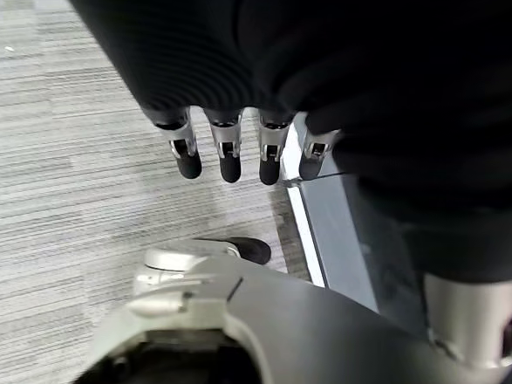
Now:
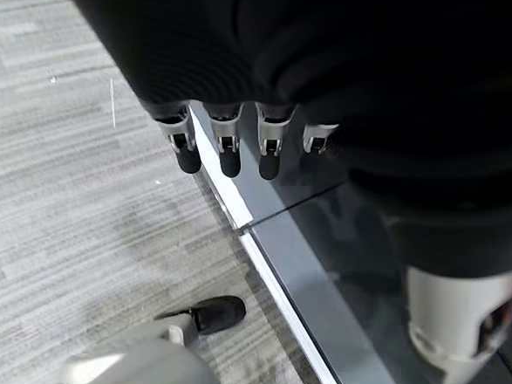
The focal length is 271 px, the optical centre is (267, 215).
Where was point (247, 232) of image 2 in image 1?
[295, 186]
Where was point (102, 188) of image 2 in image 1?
hidden
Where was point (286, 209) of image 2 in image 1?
[338, 173]
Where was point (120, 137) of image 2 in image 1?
hidden
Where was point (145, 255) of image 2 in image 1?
[194, 182]
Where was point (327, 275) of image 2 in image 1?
[359, 247]
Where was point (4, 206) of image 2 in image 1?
[80, 102]
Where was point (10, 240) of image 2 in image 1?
[82, 135]
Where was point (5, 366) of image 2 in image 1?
[62, 243]
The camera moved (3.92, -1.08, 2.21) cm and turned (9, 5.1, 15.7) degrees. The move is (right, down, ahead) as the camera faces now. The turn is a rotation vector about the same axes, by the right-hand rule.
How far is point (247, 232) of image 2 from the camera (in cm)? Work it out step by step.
Same point in image 1: (295, 186)
Lens distortion: small
With the camera's turn undone = (295, 186) rotated by (-9, -5.1, -15.7) degrees = (268, 225)
Parallax in x = 268 - 247 = 21 px
Pixels from centre = 268 - 267 = 1 px
Depth = (focal length × move right - pixels from centre × move ahead) / parallax = (271 × 3.92 - 1 × 2.21) / 21 = (1062.32 - 2.21) / 21 = 1060.11 / 21 = 50.5 cm
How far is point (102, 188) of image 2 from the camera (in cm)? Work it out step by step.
Same point in image 1: hidden, so can't triangulate
Estimated depth ≈ 61.9 cm
